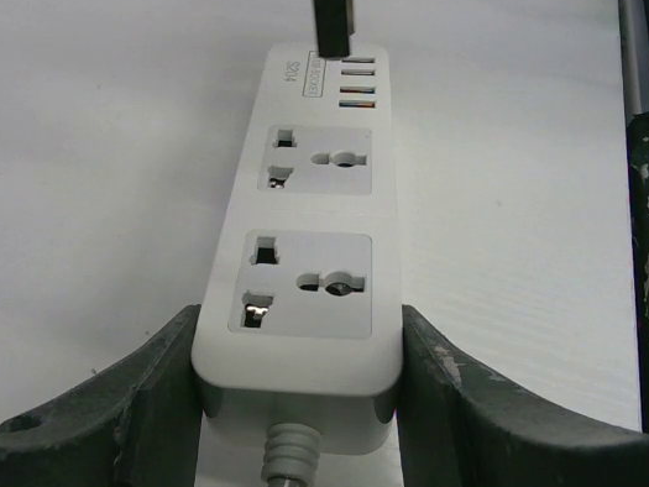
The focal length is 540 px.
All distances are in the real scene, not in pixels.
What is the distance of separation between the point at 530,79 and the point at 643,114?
0.052 meters

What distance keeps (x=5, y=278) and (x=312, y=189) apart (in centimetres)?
11.7

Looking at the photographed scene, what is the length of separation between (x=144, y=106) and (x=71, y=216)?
64 millimetres

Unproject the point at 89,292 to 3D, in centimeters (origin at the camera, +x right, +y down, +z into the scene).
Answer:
(-8.3, 1.7, 18.4)

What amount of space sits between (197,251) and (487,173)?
123 millimetres

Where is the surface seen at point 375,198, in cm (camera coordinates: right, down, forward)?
(1.5, -1.3, 15.7)

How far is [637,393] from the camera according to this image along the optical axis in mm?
175

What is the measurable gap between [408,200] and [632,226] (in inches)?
3.56

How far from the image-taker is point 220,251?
0.461 ft

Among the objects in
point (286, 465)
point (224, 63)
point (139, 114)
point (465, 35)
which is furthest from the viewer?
point (465, 35)

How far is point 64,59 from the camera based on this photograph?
253 mm

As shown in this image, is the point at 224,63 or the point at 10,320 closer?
the point at 10,320

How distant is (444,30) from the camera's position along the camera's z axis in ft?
0.916

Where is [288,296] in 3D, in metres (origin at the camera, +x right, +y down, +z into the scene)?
(-0.009, 0.013, 0.130)

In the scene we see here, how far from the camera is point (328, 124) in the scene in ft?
0.598

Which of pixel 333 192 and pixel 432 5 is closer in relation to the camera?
pixel 333 192

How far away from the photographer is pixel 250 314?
0.420ft

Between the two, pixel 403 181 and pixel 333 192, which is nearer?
pixel 333 192

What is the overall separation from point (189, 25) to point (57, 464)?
25.7 centimetres

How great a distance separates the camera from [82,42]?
26.1 cm

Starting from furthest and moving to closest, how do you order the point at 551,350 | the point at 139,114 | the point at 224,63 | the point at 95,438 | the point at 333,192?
the point at 224,63 → the point at 139,114 → the point at 551,350 → the point at 333,192 → the point at 95,438

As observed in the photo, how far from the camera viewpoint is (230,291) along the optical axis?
13.0 centimetres

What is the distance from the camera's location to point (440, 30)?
0.279 metres
